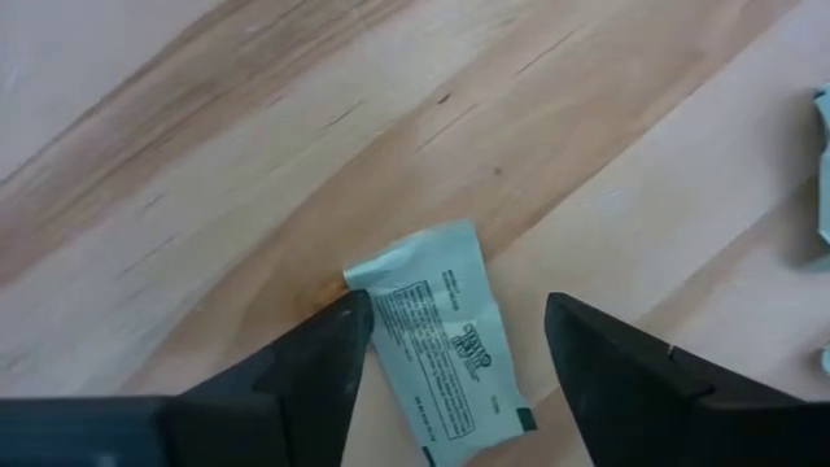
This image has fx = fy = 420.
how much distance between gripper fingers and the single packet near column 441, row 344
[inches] That's about 0.4 in.
